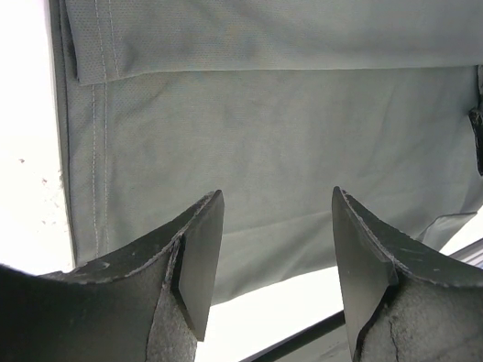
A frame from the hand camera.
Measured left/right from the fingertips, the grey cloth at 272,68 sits 0.3 cm left.
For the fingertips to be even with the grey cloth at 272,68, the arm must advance 11.9 cm.
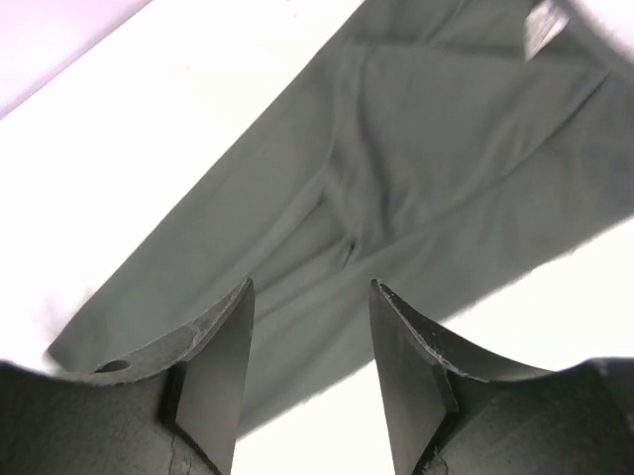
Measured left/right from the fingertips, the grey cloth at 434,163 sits 8.7 cm right.
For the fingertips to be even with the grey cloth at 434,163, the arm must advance 13.6 cm.
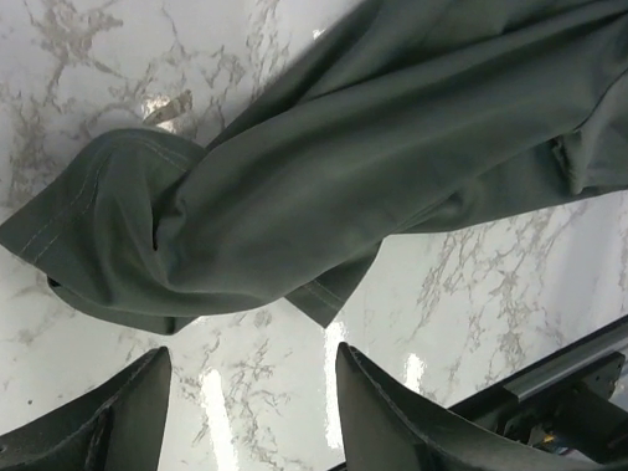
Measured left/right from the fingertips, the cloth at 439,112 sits 10.1 cm right.
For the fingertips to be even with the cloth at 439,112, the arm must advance 15.9 cm.
